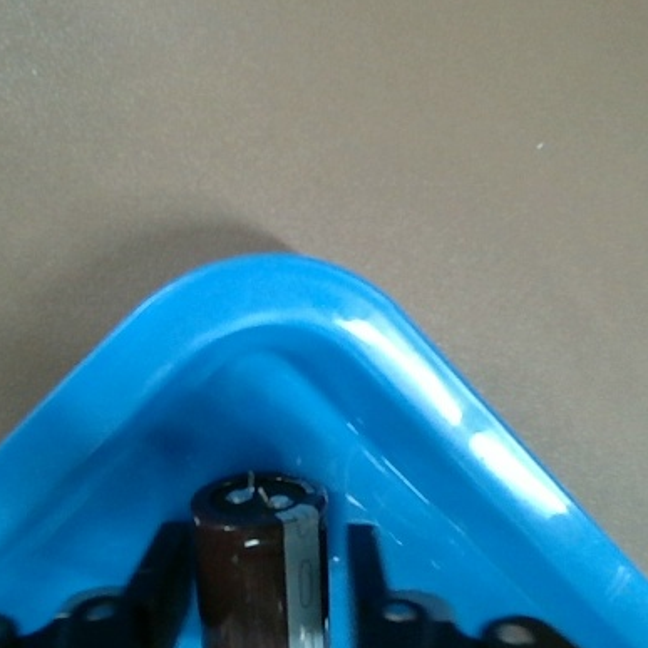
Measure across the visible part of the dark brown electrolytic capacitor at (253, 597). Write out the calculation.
Actual size ≈ 2.7 cm
Edge pixels: (198, 601), (326, 592)
Size in pixels = √((326 − 198)² + (601 − 592)²) = 128 px
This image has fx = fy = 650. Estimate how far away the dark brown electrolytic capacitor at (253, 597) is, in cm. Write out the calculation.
Distance = focal length × actual size / size in pixels = 650 × 2.7 / 128 = 13.7 cm
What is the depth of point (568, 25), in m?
0.16
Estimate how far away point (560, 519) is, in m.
0.14
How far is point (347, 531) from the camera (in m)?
0.16
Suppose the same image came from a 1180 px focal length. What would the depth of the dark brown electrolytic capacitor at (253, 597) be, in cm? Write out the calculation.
Distance = focal length × actual size / size in pixels = 1180 × 2.7 / 128 = 24.9 cm
